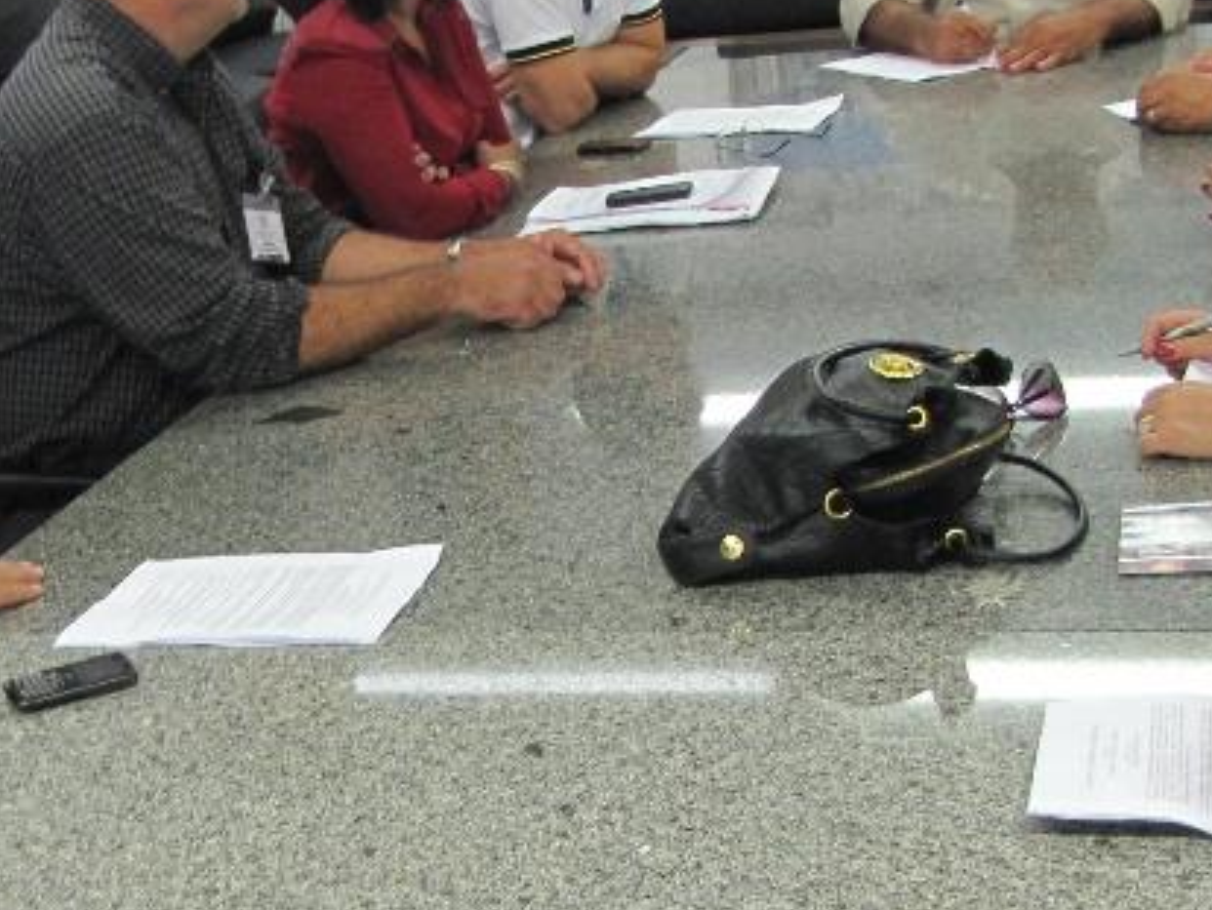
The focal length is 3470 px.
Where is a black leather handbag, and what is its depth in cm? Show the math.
Pixel: (862, 472)
Edge pixels: (666, 519), (1061, 408)
Size in pixels = sqrt((1061 - 666)**2 + (519 - 408)**2) = 410 px
Real size ~ 31.9 cm
Distance from the camera = focal length * real size / size in pixels = 3470 * 31.9 / 410 = 270.0 cm
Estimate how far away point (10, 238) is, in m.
3.505
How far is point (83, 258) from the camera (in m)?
3.469
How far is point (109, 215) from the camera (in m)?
3.445
